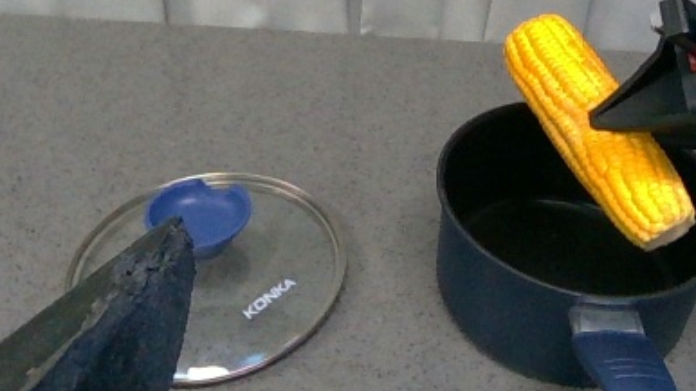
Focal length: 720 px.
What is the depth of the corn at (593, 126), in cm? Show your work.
True span ~ 14.4 cm
Edges: (525, 22), (670, 242)
Span in the image = sqrt((670 - 525)**2 + (242 - 22)**2) = 263 px
Depth = focal length * true span / span in the image = 720 * 14.4 / 263 = 39.4 cm
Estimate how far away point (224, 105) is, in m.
0.615
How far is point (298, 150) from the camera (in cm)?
56.9
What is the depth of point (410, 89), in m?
0.653
